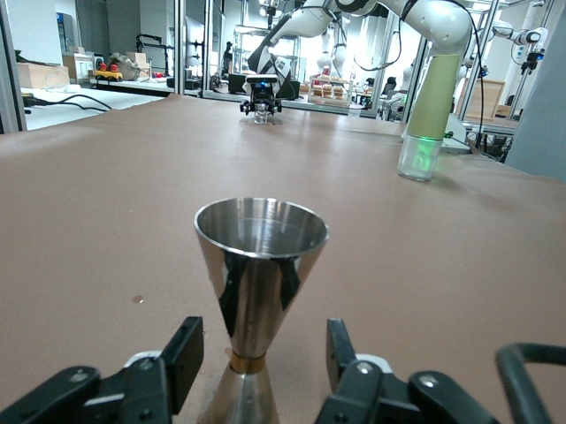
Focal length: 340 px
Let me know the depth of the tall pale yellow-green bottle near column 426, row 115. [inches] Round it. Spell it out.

twenty-six inches

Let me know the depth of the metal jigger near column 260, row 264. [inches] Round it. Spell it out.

four inches

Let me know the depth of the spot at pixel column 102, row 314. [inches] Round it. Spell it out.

nine inches

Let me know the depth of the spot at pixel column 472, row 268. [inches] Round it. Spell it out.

fourteen inches

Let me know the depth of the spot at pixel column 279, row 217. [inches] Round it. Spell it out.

five inches

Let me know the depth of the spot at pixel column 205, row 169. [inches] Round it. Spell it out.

twenty-three inches

